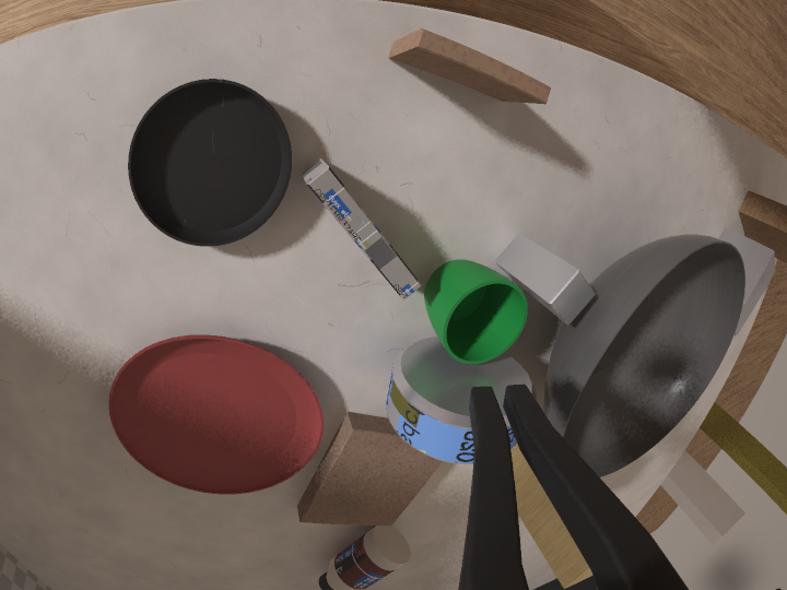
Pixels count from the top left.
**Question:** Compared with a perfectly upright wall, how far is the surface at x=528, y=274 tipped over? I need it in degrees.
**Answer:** 0°

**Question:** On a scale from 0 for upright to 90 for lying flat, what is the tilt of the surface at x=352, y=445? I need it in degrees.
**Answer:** 89°

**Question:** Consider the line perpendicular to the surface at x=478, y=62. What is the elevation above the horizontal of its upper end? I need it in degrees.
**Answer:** 89°

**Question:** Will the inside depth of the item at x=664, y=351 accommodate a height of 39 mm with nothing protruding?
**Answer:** yes

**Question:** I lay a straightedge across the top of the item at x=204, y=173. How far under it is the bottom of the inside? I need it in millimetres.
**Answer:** 9 mm

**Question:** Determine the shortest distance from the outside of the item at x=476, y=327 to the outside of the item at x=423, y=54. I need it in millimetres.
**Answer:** 91 mm

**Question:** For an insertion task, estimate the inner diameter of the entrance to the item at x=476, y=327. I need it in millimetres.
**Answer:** 48 mm

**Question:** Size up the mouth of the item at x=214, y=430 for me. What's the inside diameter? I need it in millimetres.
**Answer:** 141 mm

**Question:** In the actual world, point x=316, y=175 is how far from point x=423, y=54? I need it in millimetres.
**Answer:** 69 mm

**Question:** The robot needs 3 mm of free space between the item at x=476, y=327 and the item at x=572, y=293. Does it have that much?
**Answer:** yes

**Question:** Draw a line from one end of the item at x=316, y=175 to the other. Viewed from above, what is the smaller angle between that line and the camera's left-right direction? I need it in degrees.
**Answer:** 55°

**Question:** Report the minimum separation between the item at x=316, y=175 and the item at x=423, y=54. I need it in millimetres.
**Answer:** 60 mm

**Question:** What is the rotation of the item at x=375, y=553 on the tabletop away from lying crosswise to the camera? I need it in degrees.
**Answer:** 47°

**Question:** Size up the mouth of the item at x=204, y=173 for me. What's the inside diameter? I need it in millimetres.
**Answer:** 76 mm

